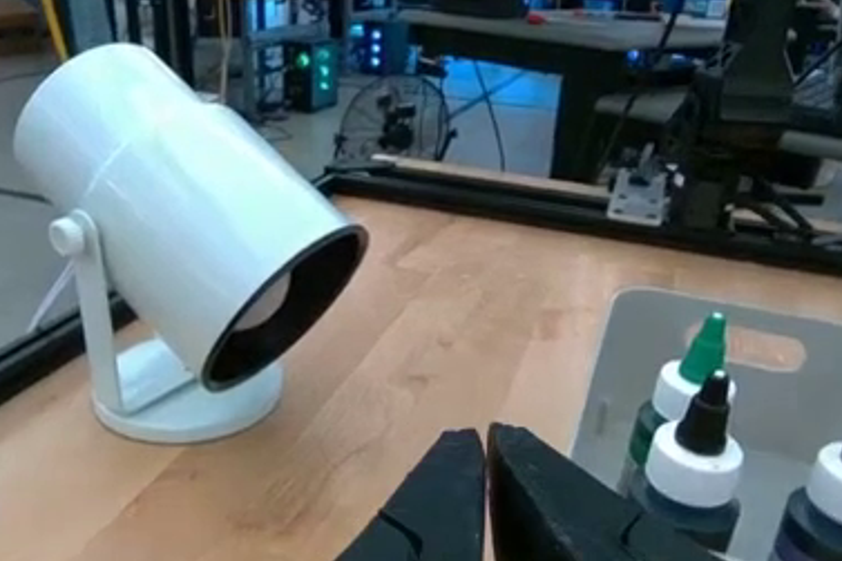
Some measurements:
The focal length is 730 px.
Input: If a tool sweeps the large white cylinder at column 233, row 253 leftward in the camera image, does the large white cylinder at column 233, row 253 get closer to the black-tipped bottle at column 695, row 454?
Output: No
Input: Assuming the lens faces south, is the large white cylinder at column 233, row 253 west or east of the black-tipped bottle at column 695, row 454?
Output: East
